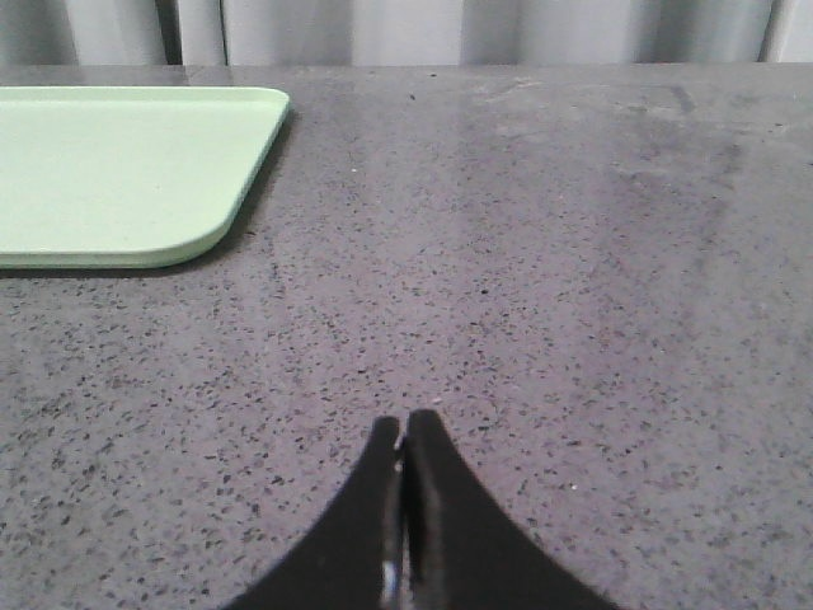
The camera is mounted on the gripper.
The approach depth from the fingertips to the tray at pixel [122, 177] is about 27.0 centimetres.
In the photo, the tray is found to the left of the gripper.
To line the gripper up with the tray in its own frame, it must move 0.3 centimetres up.
